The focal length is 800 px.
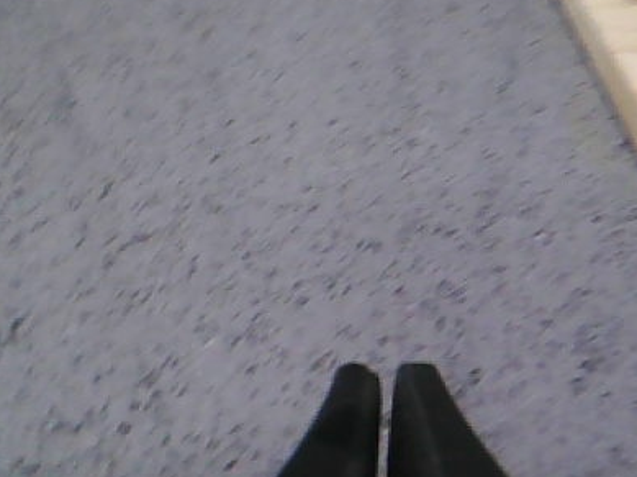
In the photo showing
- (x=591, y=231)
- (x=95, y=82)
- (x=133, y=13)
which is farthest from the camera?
(x=133, y=13)

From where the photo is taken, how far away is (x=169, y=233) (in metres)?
0.24

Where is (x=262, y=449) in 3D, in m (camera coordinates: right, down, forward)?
(-0.012, 0.046, 0.180)

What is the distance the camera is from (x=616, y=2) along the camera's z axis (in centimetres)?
31.4

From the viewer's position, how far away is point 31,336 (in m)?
0.21

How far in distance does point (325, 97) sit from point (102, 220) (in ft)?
0.31

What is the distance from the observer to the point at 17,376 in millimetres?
201

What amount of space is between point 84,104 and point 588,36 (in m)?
0.19

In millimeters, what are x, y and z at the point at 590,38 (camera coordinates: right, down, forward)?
(106, -78, 306)

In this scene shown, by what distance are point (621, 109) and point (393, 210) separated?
95 millimetres

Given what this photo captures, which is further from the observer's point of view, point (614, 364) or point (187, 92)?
point (187, 92)

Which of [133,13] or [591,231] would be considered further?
[133,13]

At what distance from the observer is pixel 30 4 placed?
0.37 m

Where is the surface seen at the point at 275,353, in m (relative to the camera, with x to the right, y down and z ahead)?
(-0.010, 0.028, 0.201)

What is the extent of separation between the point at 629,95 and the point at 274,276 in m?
0.14

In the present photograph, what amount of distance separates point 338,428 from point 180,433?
0.10 meters

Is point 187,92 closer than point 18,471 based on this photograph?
No

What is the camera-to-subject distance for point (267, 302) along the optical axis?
0.22 metres

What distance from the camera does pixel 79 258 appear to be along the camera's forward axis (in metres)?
0.23

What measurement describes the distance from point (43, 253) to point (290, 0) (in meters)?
0.18

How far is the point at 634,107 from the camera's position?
10.19 inches

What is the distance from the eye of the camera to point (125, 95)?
11.95 inches

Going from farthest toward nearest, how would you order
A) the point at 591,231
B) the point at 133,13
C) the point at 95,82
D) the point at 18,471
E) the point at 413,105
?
the point at 133,13 → the point at 95,82 → the point at 413,105 → the point at 591,231 → the point at 18,471
